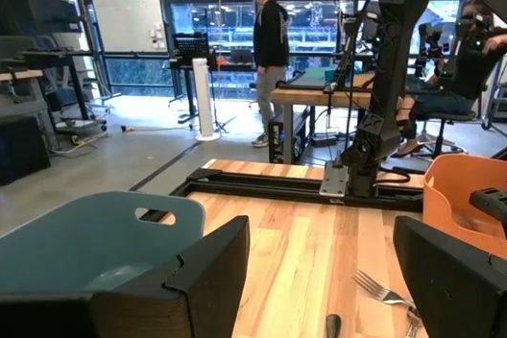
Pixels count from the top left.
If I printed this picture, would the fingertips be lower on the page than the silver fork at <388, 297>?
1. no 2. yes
1. no
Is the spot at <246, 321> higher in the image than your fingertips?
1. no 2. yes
1. no
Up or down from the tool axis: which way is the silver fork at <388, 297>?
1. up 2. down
2. down
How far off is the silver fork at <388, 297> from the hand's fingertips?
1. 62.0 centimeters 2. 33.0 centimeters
2. 33.0 centimeters
